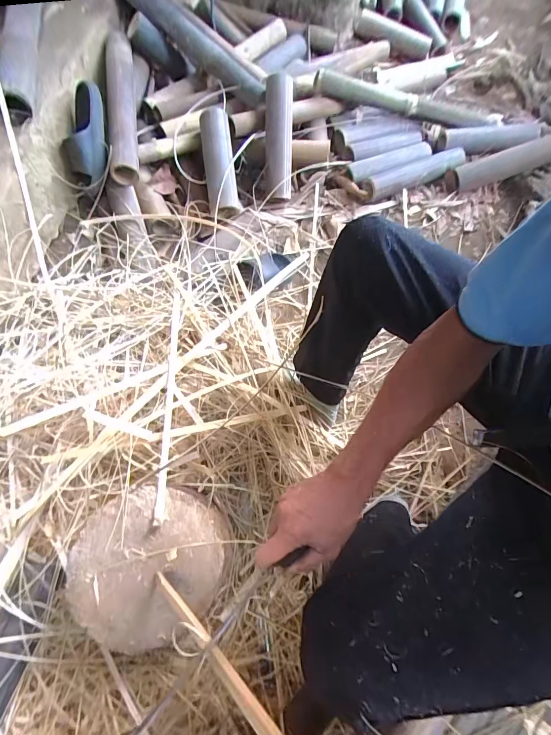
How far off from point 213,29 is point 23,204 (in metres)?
0.69

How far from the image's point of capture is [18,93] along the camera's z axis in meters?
0.78

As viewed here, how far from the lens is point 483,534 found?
0.40m

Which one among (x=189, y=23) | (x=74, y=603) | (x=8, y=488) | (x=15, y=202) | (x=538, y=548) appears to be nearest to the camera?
(x=538, y=548)

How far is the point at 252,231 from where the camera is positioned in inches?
40.80

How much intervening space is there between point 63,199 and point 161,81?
51.3 cm

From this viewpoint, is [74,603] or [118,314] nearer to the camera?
[74,603]

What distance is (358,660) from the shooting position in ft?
1.19

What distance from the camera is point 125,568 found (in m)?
0.59

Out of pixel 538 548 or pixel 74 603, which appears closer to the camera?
pixel 538 548

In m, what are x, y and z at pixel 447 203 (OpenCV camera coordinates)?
(0.549, -0.524, 1.168)

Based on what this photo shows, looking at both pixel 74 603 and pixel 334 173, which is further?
pixel 334 173

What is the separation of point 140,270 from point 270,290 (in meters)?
0.34

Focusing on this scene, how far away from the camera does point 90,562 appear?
59.1 cm

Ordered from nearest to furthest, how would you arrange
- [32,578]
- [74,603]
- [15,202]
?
[74,603], [32,578], [15,202]

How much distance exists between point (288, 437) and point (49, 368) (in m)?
0.50

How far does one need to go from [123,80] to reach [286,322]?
28.94 inches

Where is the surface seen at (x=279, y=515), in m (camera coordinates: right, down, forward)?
(0.005, 0.168, 0.415)

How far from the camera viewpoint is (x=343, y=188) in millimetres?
1156

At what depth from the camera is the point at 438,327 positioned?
41.0 centimetres

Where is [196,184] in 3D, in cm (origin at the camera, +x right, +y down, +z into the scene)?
(-21.8, -50.6, 101.1)

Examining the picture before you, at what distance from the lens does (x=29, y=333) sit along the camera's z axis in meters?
0.77

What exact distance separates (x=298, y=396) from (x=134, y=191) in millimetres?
692
